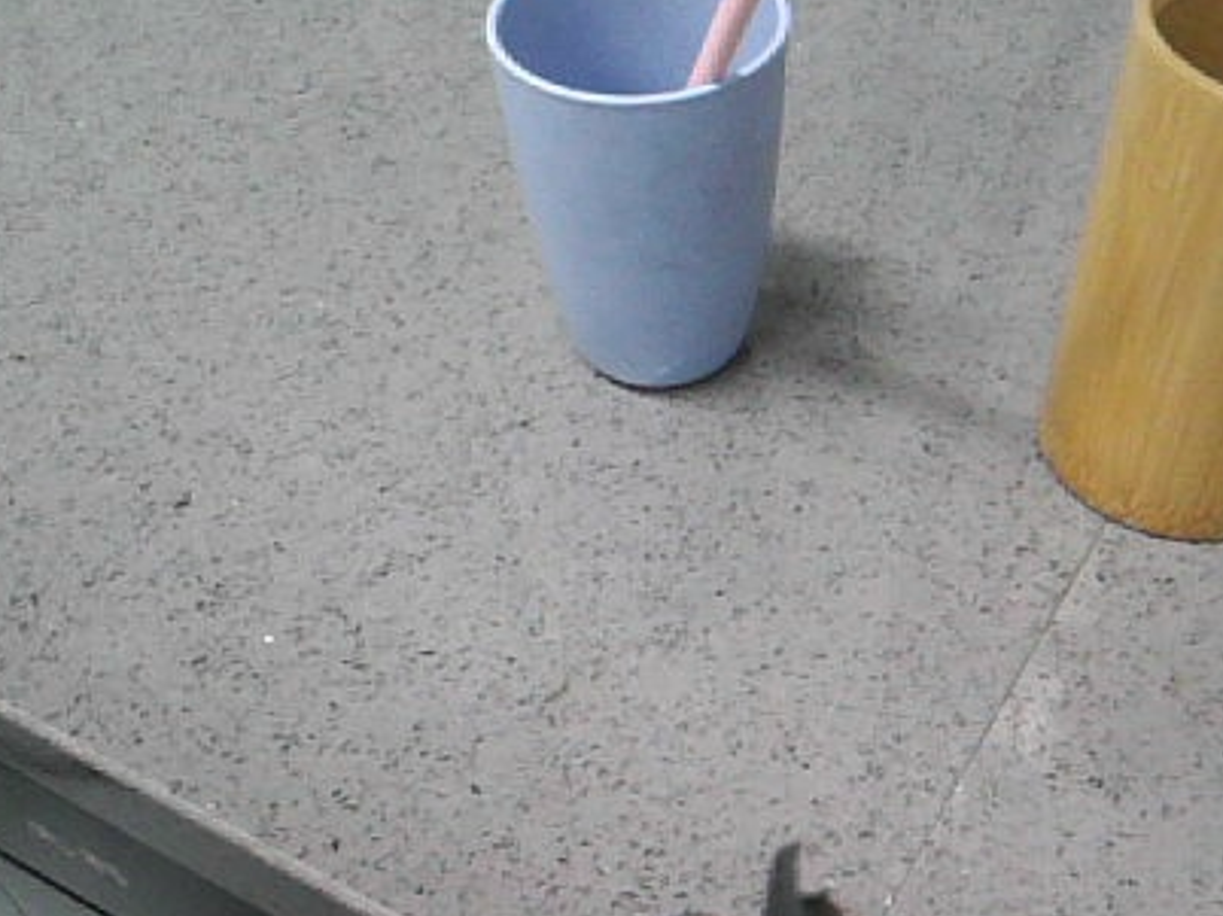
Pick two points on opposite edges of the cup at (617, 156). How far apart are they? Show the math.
Actual size ~ 7.1 cm
Endpoints: (512, 156), (780, 156)
Apparent size = 780 - 512 = 268 px
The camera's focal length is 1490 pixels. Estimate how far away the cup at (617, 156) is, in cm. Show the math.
Depth = focal length * actual size / apparent size = 1490 * 7.1 / 268 = 39.5 cm
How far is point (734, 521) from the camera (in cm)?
42.2
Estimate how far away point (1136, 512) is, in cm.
41.2
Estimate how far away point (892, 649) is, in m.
0.392
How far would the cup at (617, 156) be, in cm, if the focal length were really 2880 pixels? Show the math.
Depth = focal length * actual size / apparent size = 2880 * 7.1 / 268 = 76.3 cm
